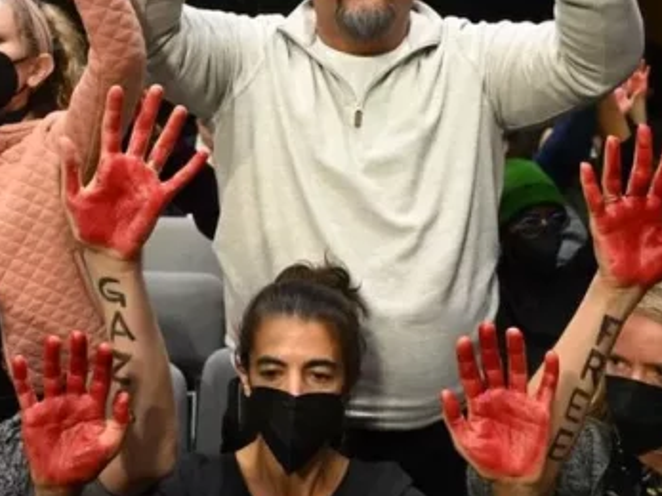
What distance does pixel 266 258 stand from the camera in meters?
2.01

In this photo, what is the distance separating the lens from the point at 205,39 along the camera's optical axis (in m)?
2.02

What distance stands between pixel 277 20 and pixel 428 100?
28cm

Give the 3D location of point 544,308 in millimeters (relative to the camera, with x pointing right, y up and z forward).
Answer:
(409, -115, 2717)

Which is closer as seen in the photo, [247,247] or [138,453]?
[138,453]

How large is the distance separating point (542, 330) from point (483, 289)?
72 cm

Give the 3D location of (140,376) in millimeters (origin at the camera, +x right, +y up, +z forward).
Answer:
(-229, -155, 1678)

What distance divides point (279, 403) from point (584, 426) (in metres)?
0.38

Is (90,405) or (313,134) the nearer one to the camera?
(90,405)

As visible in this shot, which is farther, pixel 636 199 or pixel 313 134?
pixel 313 134

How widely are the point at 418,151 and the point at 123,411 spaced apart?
0.66 meters

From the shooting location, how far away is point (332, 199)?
1.98 meters

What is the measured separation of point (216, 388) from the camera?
8.88 ft

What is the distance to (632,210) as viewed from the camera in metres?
1.58

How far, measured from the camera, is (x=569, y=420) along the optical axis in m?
1.64

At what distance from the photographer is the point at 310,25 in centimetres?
208

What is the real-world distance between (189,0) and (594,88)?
635cm

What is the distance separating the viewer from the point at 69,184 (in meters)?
1.58

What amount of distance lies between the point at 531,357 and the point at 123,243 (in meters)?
1.31

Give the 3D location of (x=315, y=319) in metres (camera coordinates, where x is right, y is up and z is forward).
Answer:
(-0.02, -0.09, 1.77)

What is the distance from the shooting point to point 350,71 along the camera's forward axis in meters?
2.02
